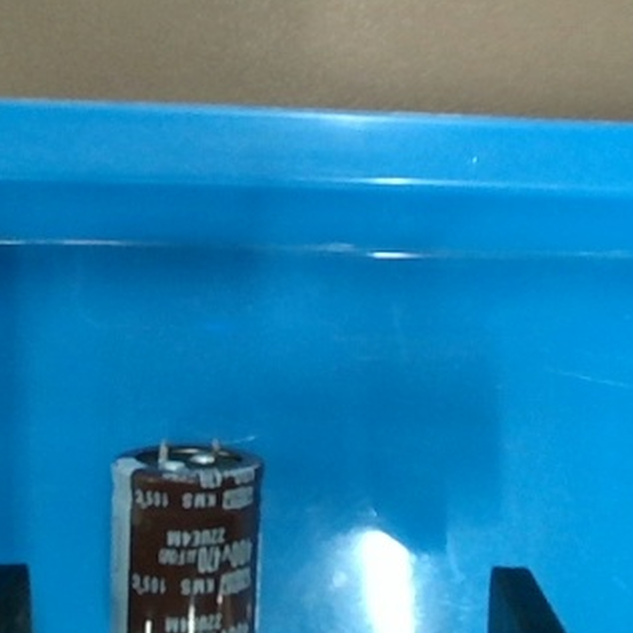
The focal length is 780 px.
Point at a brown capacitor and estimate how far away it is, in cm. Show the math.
Location: (185, 503)
Endpoints: (113, 578), (258, 579)
Apparent span = √((258 - 113)² + (579 - 578)²) = 145 px
Real span ≈ 2.8 cm
Depth = focal length × real span / apparent span = 780 × 2.8 / 145 = 15.1 cm
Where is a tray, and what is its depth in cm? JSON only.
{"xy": [619, 359], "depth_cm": 17.8}
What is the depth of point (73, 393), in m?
0.168
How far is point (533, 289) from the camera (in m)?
0.175
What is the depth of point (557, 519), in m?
0.178
